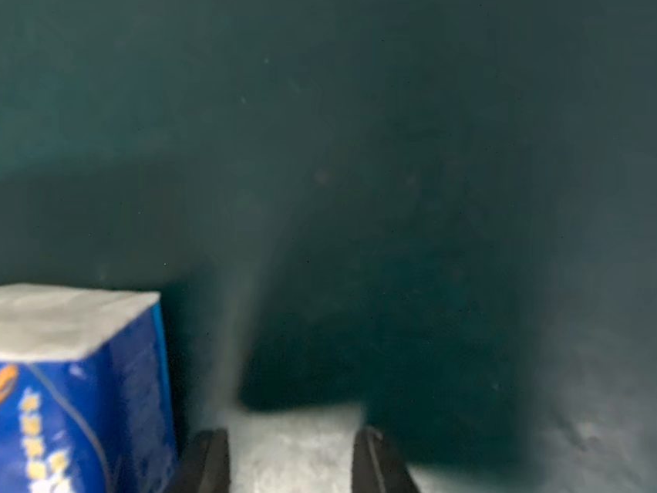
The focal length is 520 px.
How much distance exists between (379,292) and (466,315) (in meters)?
0.01

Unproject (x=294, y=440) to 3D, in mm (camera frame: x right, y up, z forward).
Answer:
(-7, -35, 108)

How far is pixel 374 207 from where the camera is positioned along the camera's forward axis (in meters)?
0.10

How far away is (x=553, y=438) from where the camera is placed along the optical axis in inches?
3.98

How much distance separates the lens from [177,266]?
0.336 feet

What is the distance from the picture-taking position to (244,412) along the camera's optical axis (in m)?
0.11

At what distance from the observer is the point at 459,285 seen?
0.10m

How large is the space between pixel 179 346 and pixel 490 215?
6.4cm

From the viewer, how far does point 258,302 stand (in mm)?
102

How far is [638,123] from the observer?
0.285 feet

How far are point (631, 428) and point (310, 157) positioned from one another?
69 millimetres

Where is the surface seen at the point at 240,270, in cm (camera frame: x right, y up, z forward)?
(-1.7, -0.4, 10.1)

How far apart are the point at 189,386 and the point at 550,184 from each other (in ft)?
0.25

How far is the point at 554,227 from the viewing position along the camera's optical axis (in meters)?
0.09

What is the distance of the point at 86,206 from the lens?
10.2cm

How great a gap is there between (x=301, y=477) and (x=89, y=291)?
0.181 ft

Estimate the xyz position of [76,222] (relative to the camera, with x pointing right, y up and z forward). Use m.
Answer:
(-0.053, 0.005, 0.103)

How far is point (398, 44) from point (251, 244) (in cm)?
4.3
